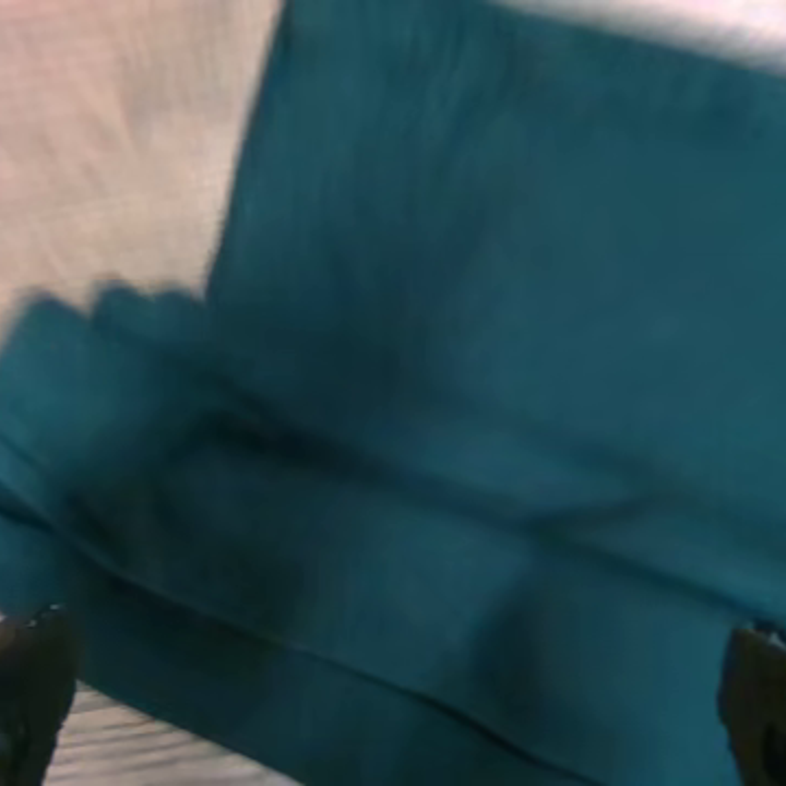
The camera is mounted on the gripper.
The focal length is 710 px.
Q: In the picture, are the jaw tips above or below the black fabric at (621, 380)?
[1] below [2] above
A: 1
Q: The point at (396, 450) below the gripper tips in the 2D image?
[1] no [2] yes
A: 1
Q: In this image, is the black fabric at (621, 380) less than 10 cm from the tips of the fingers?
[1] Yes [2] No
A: 2
